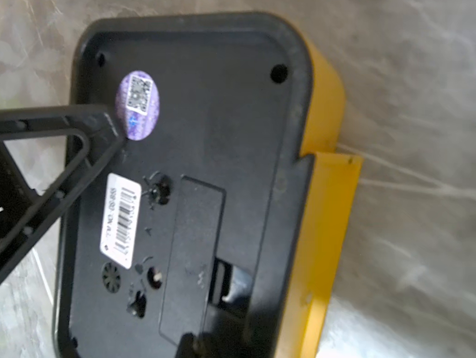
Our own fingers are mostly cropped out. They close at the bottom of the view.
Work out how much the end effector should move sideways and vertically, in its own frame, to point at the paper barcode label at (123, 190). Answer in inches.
Shift 1.1 in left and 1.1 in up.
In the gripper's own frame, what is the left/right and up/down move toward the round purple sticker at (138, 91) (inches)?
Go 0.8 in left and 2.4 in up.
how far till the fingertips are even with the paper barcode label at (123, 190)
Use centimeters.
Around 4.2 cm forward.
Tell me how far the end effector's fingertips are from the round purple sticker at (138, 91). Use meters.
I estimate 0.083 m.
